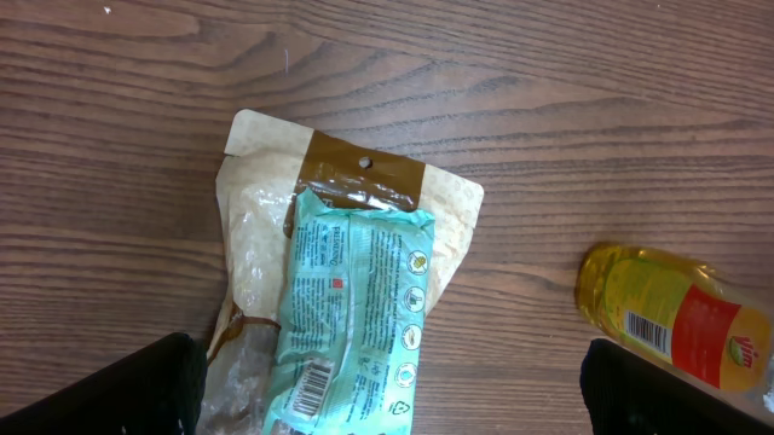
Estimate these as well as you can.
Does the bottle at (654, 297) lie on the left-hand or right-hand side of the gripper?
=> I'm going with right.
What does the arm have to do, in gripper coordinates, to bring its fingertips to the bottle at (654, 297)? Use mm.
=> Measured from the fingertips in the gripper's frame, the bottle at (654, 297) lies 148 mm to the right, 62 mm down and 104 mm forward.
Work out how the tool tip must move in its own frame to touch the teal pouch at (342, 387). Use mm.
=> Shift 22 mm to the left, 91 mm down and 69 mm forward.
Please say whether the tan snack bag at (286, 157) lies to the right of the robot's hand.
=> Nope
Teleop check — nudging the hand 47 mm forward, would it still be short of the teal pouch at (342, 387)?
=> Yep
